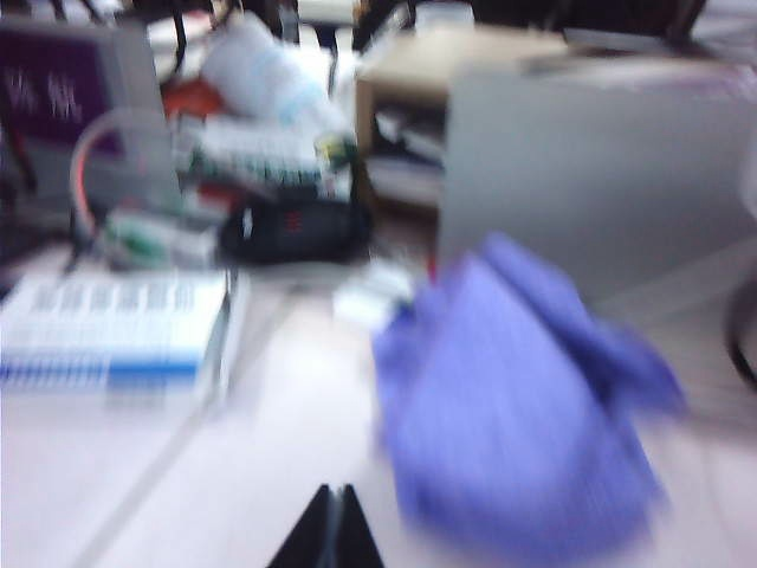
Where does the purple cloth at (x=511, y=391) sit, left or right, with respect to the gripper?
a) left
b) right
b
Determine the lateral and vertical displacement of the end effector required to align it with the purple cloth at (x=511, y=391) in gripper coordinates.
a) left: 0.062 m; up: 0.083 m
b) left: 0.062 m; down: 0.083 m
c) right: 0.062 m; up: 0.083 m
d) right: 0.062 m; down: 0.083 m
d
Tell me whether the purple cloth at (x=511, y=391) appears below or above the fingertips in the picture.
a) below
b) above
b
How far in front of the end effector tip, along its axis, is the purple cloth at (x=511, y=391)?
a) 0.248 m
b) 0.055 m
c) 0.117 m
c
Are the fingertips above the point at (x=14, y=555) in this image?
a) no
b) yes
b
